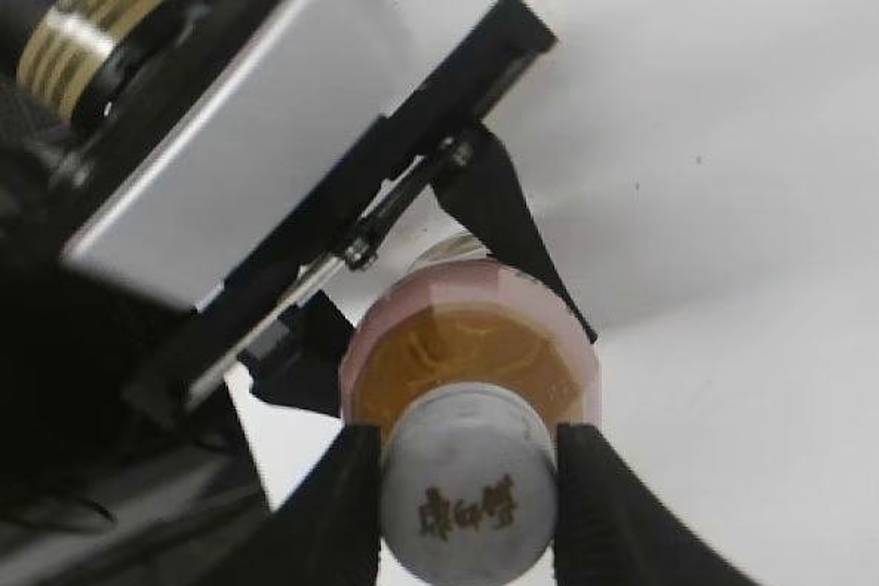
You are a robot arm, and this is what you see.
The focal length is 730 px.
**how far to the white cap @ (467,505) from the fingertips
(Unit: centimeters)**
1.4 cm.

